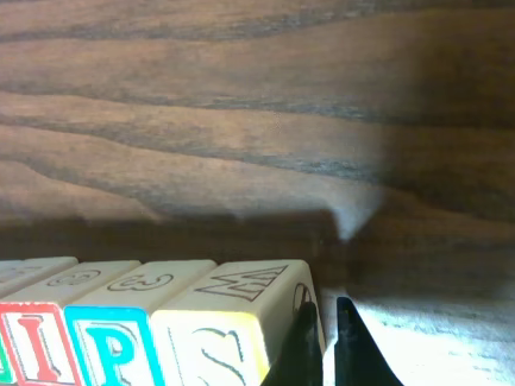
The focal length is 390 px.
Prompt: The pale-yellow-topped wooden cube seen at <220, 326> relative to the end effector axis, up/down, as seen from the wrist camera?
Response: Up: 1.1 cm

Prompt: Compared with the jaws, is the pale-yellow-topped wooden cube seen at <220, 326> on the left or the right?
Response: Left

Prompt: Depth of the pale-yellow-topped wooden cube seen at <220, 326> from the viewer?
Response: 8.3 cm

